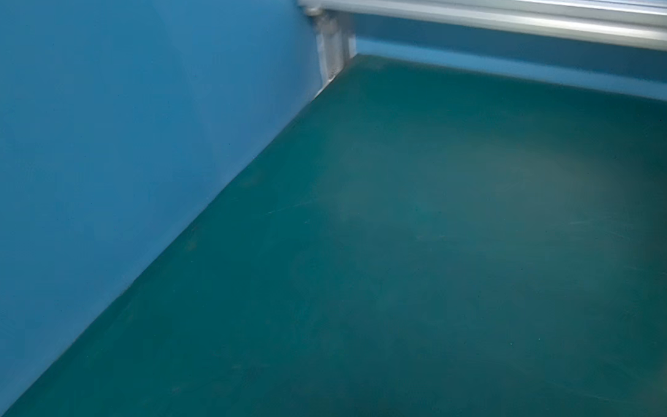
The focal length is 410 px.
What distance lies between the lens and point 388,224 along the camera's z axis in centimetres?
31.8

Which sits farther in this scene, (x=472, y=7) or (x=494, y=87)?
(x=494, y=87)

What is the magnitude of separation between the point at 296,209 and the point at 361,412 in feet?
0.538

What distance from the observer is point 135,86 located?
1.124 ft

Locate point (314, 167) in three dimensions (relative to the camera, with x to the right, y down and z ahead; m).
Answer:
(-0.015, -0.032, 0.377)

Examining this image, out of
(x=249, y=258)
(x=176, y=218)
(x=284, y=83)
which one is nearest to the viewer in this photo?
(x=249, y=258)

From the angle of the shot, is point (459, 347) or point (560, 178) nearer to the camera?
point (459, 347)

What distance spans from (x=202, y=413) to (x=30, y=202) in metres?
0.176

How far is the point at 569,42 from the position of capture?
1.364ft

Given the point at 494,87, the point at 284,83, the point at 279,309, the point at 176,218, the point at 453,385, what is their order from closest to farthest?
the point at 453,385, the point at 279,309, the point at 176,218, the point at 494,87, the point at 284,83

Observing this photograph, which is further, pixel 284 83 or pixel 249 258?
pixel 284 83

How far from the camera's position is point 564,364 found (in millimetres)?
224

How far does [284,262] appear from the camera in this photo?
0.303 meters

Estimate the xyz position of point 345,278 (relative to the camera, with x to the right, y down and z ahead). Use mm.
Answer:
(10, 47, 286)

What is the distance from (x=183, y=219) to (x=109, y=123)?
3.84 inches

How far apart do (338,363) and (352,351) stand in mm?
11

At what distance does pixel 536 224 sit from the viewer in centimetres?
30.1

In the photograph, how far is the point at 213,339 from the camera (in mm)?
265

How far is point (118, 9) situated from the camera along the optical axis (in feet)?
1.049

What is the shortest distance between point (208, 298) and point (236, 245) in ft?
0.150

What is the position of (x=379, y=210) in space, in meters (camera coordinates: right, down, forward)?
(0.038, 0.003, 0.329)

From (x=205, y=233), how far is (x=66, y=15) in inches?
6.19

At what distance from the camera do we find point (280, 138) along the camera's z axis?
41.6cm
